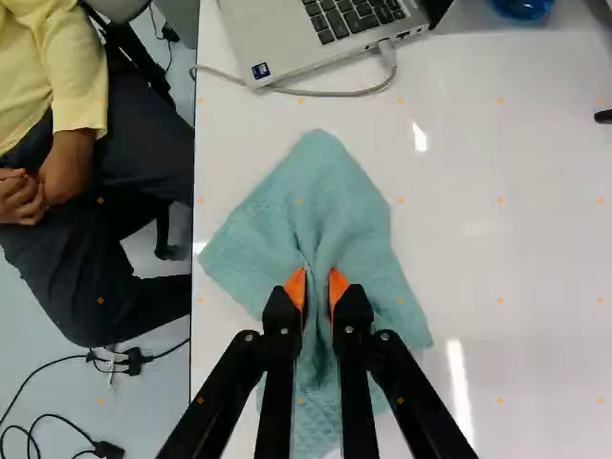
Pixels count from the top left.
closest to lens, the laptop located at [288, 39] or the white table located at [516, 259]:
white table
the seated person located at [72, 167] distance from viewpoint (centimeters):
41.5
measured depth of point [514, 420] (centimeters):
18.9
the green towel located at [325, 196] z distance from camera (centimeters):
20.4
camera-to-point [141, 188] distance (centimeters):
47.9
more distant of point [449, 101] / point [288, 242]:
point [449, 101]
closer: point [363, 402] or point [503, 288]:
point [363, 402]
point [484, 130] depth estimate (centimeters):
24.0
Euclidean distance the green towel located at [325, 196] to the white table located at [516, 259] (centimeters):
19.2
